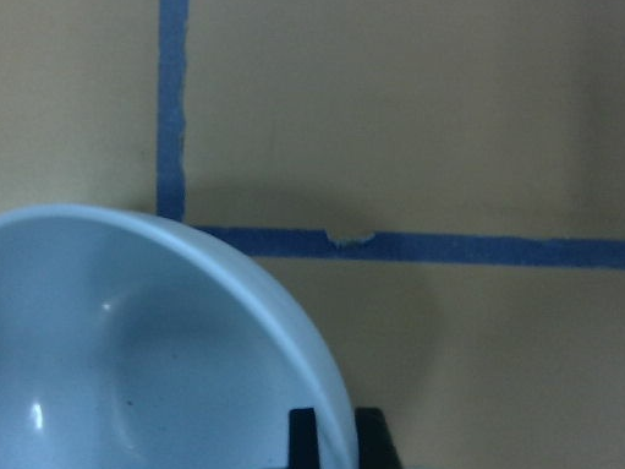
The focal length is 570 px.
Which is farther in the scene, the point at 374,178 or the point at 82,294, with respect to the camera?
the point at 374,178

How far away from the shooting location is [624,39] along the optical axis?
19.4cm

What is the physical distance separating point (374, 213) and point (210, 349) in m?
0.072

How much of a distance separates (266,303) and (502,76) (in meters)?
0.112

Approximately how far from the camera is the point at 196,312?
0.181 m

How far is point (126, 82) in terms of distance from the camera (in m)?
0.195

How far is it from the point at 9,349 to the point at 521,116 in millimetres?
180

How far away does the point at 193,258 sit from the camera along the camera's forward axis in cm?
17.7

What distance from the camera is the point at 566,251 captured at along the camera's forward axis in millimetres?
198

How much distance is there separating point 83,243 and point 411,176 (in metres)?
0.109

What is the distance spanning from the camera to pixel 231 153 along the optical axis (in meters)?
0.196

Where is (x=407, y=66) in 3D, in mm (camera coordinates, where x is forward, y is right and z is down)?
(194, 32, -57)

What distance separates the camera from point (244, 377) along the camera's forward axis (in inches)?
7.18

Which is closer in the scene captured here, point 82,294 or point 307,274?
point 82,294

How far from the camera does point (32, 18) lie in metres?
0.194

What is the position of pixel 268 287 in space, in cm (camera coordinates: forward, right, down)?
(17.6, -1.4, 1.6)

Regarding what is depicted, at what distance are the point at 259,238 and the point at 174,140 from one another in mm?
45

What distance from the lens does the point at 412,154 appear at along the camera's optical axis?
196 mm

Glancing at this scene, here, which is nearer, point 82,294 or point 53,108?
point 82,294

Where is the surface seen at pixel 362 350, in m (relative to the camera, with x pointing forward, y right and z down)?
(0.201, 0.018, 0.041)
